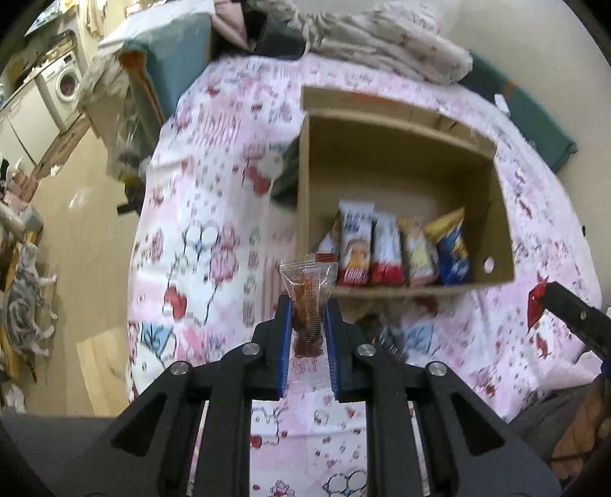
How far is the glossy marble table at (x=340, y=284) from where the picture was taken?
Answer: not in view
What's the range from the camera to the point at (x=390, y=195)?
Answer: 32.4 cm
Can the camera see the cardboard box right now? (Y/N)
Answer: Y
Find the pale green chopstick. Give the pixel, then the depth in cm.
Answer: not in the image
